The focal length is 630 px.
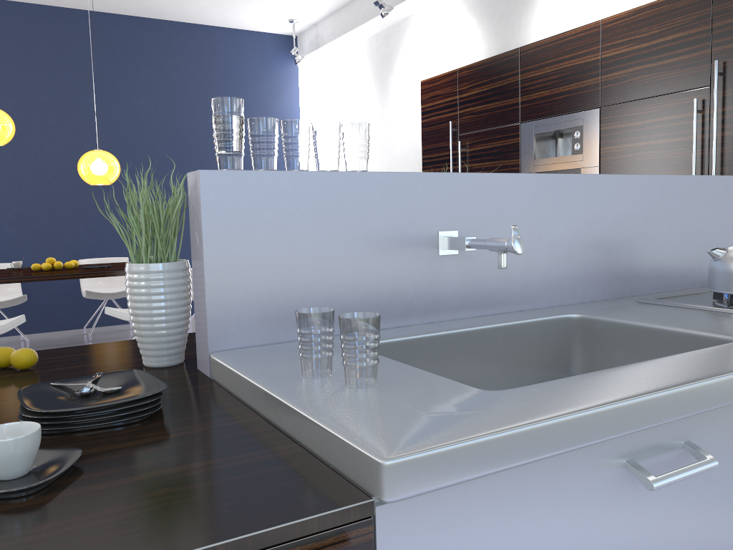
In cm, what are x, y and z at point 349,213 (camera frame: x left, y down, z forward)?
(4, -15, 152)

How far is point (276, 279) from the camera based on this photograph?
144 cm

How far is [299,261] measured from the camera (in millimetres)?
1466

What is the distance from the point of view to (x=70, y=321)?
23.2ft

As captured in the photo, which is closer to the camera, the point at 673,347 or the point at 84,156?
the point at 673,347

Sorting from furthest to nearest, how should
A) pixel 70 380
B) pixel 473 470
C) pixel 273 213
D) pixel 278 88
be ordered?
pixel 278 88 → pixel 273 213 → pixel 70 380 → pixel 473 470

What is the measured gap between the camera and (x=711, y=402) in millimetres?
1063

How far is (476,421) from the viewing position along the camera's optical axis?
87 cm

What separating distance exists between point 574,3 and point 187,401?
453 centimetres

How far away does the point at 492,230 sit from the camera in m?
1.74

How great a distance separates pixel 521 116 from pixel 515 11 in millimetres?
878

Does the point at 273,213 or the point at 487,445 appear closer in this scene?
the point at 487,445

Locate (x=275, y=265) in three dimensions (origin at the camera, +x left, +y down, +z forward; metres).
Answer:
(0.20, -0.02, 1.44)

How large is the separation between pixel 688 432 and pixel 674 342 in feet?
1.59

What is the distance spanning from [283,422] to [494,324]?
784mm

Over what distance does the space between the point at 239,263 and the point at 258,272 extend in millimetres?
49

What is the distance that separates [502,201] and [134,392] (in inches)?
43.1

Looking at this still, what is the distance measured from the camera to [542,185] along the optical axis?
1826 millimetres

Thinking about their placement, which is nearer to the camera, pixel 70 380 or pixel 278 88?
pixel 70 380

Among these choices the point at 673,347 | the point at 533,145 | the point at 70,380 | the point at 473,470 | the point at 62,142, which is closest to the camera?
the point at 473,470

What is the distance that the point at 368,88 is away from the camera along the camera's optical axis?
731cm

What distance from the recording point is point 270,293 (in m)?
1.44

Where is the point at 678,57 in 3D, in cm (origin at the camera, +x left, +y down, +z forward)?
(-193, -134, 393)
